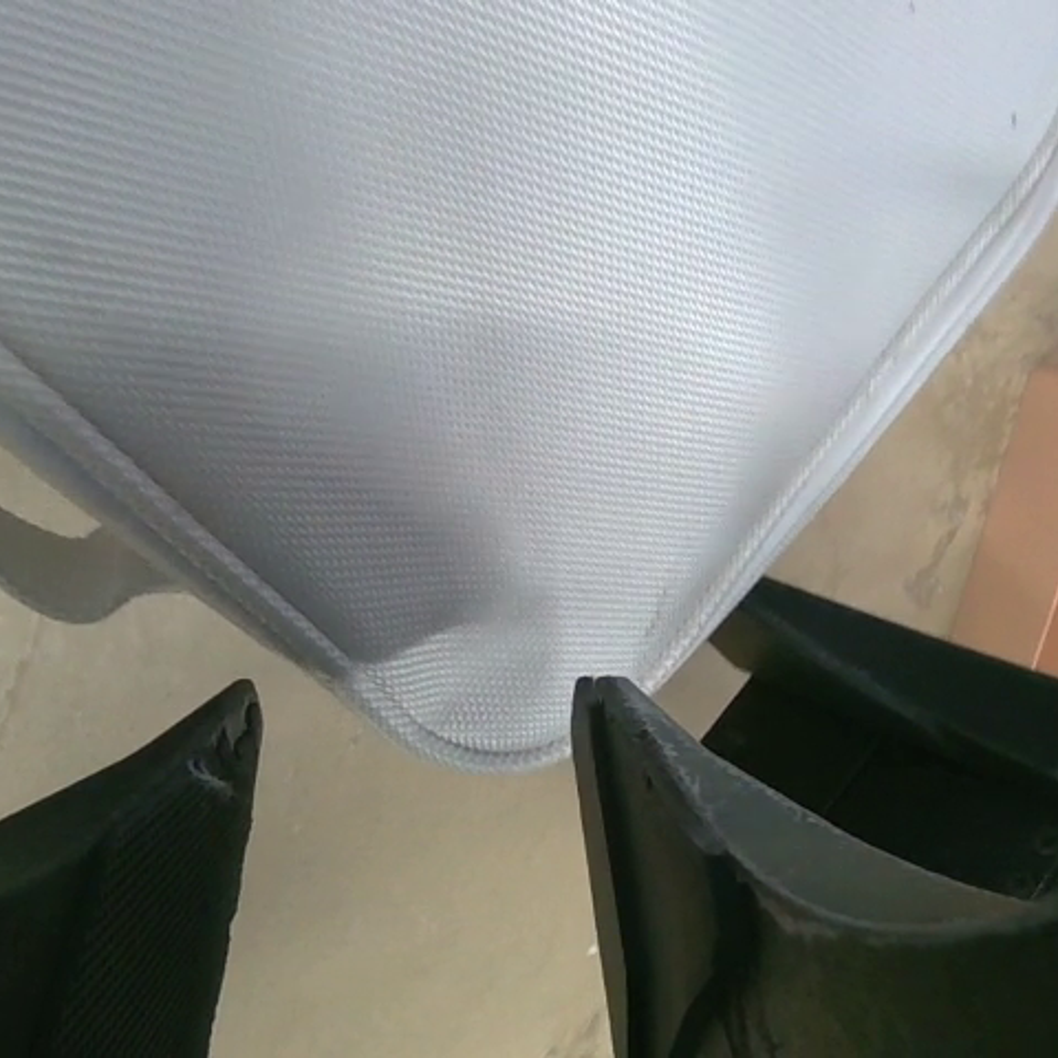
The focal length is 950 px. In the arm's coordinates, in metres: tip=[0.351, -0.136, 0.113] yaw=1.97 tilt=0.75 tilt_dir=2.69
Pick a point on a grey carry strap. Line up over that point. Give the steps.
Grey carry strap: pixel (71, 578)
Where the gripper would land: (406, 674)
Offset right in the picture ~ -0.032 m
Offset up in the picture ~ -0.008 m (measured in the arm's xy plane; from this camera angle, the point appears above the landing spot)
Picture right, in the arm's axes = (cos(yaw), sin(yaw)) = (cos(1.97), sin(1.97)) = (-0.389, 0.921)
Picture up, in the arm's axes = (-sin(yaw), cos(yaw)) = (-0.921, -0.389)
Move = offset right * picture right + offset up * picture up = -0.032 * (-0.389, 0.921) + (-0.008) * (-0.921, -0.389) = (0.020, -0.026) m
Target = tip + move = (0.351, -0.136) + (0.020, -0.026) = (0.371, -0.162) m
Distance to move = sqrt(0.020**2 + (-0.026)**2) = 0.033 m
Lined up before moving (within 0.02 m)? 0.033 >= 0.02, so no
